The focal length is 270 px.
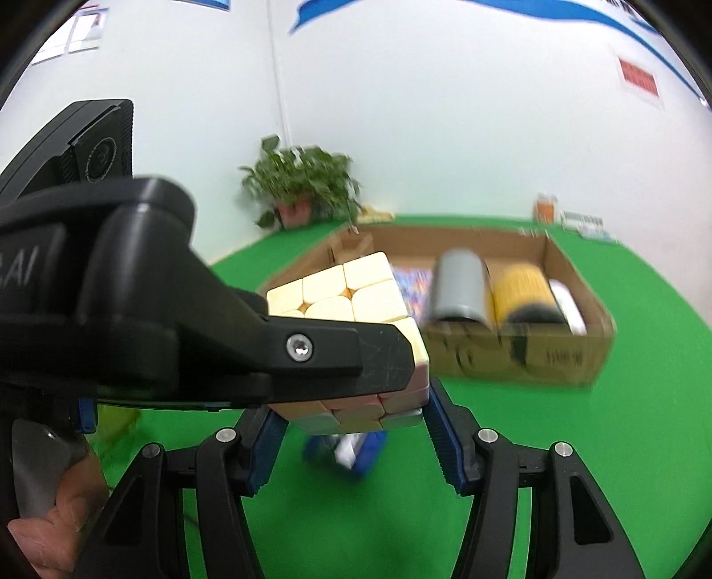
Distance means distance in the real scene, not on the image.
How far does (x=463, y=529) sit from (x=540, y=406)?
145 millimetres

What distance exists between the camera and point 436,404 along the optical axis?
95mm

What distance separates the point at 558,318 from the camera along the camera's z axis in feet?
0.708

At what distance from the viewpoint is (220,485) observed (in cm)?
5.3

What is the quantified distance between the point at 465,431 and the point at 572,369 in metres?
0.239

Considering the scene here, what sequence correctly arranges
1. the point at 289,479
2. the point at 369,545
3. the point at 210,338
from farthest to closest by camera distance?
the point at 289,479 → the point at 369,545 → the point at 210,338

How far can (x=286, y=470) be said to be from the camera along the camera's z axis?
0.703 feet

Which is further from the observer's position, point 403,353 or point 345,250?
point 345,250

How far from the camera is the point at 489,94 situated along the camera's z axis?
60.1cm

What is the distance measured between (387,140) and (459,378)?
2.962ft

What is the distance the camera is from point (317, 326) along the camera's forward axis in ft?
0.208

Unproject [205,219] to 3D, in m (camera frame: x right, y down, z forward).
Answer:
(-0.506, -0.312, 0.802)

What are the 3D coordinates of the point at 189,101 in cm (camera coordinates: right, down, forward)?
(-53.0, -67.5, 56.8)

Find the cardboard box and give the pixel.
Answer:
(512,361)

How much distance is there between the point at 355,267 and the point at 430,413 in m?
0.063

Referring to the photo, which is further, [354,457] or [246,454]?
[354,457]

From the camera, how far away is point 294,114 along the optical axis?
0.910m

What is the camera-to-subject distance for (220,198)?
82.3 centimetres
